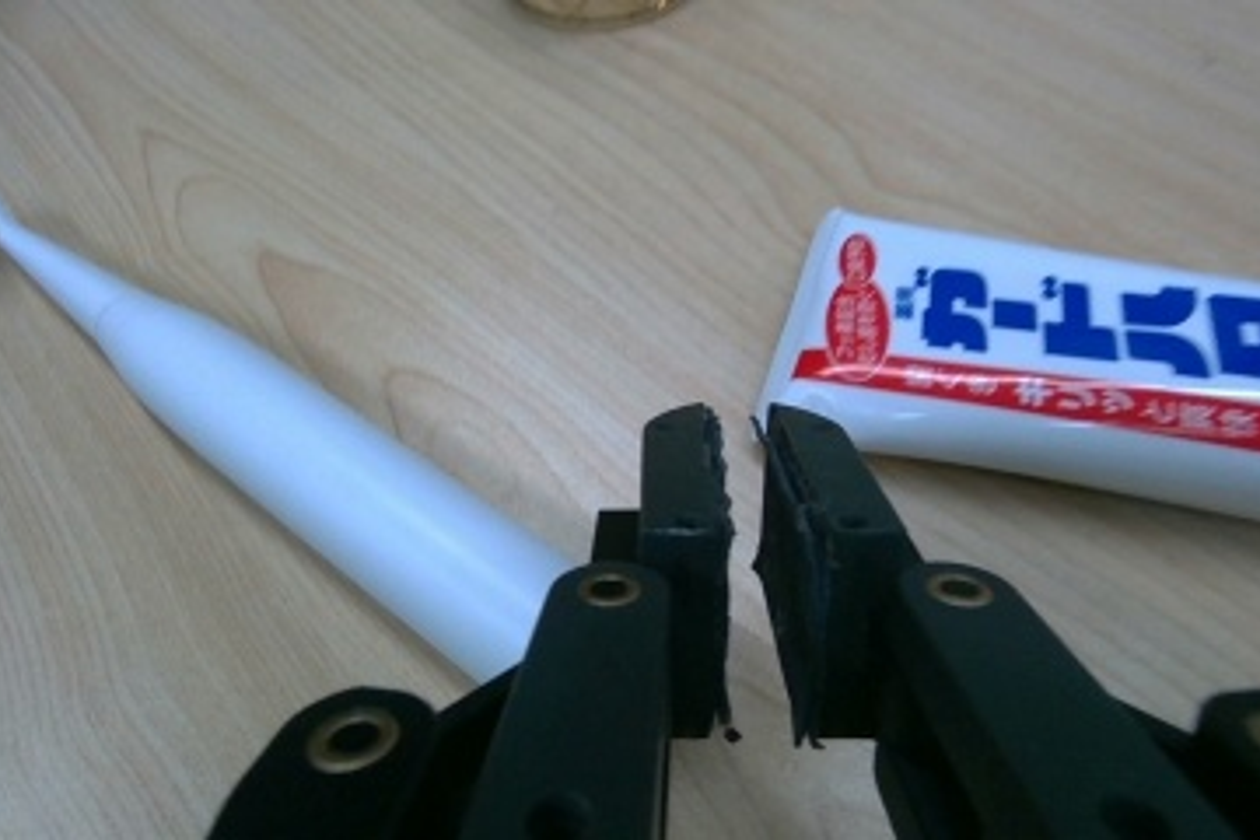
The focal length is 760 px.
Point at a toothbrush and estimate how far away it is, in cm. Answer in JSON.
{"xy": [439, 554], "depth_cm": 12.2}
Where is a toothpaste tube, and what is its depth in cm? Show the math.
Location: (1111, 376)
Edge pixels: (1084, 482), (1125, 262)
Span in the image = √((1125 - 1084)² + (482 - 262)²) = 224 px
True span ≈ 4.2 cm
Depth = focal length · true span / span in the image = 760 · 4.2 / 224 = 14.2 cm
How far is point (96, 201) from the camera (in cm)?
21.2
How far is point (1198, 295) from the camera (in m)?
0.133
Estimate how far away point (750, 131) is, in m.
0.206
